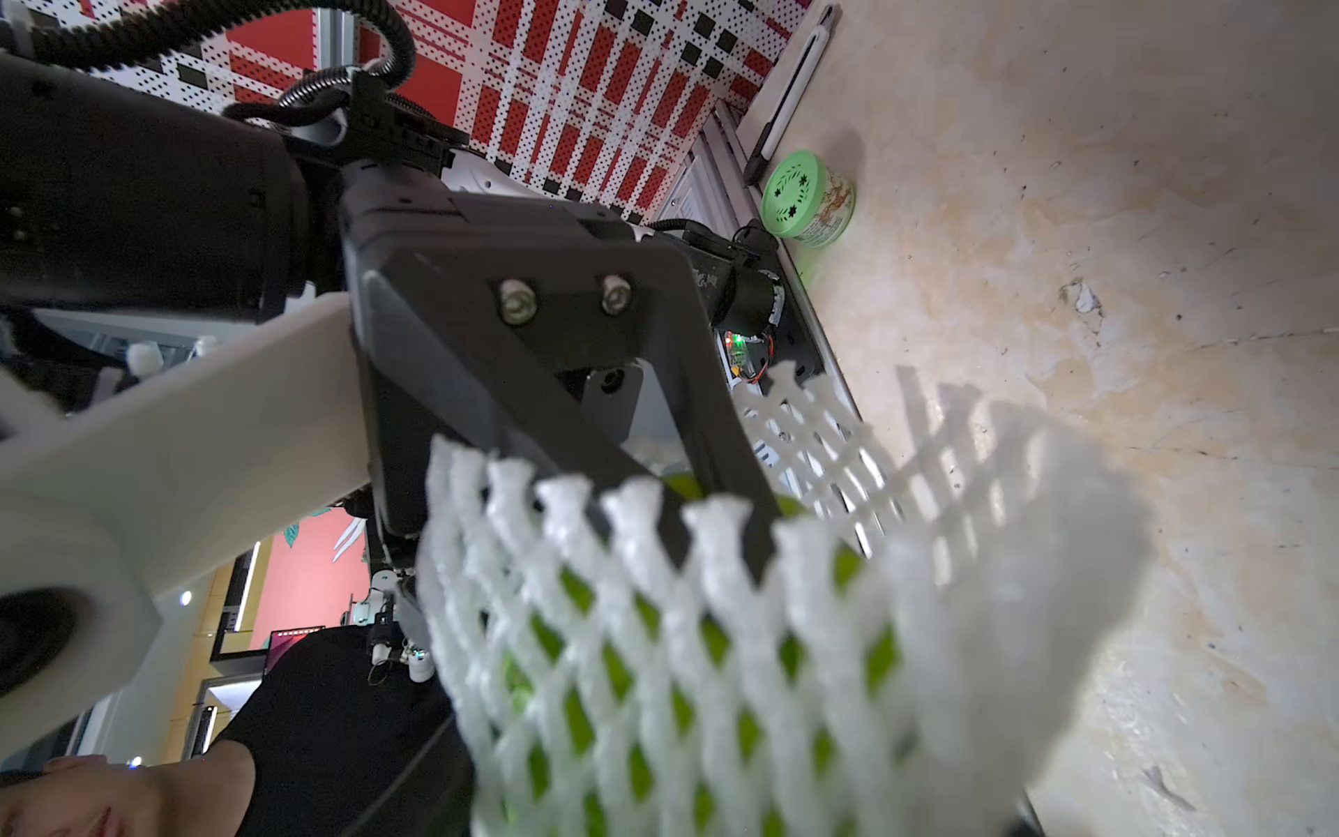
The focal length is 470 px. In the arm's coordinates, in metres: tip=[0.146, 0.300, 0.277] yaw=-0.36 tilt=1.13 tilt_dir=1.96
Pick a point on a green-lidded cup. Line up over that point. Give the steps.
Green-lidded cup: pixel (811, 196)
Going straight down, the gripper lands at: (1109, 602)
Error right in the image: about -0.125 m
Error up in the image: about 0.287 m
Image right, in the arm's axes = (cos(yaw), sin(yaw)) = (cos(-0.36), sin(-0.36)) = (0.936, -0.352)
Image up, in the arm's axes = (-sin(yaw), cos(yaw)) = (0.352, 0.936)
Move = error right * image right + error up * image up = -0.125 * (0.936, -0.352) + 0.287 * (0.352, 0.936) = (-0.016, 0.313) m
New position = tip + move = (0.146, 0.300) + (-0.016, 0.313) = (0.130, 0.613) m
Length of the move = sqrt((-0.016)^2 + 0.313^2) = 0.313 m
Already lined up (within 0.02 m)? 0.313 >= 0.02, so no
